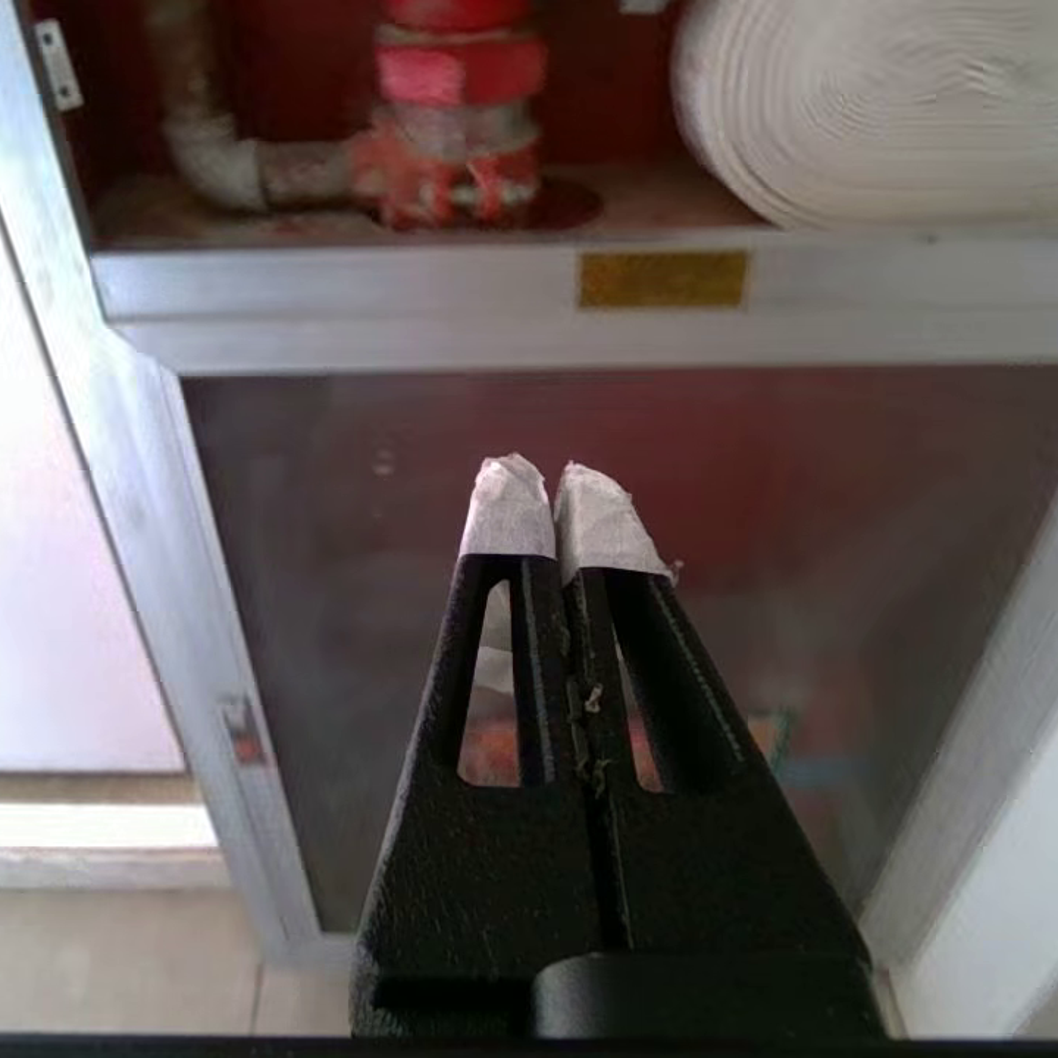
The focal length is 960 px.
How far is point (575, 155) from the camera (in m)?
0.63
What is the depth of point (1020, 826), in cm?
80.5
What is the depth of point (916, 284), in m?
0.51
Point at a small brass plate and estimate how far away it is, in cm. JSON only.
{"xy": [660, 279], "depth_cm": 51.1}
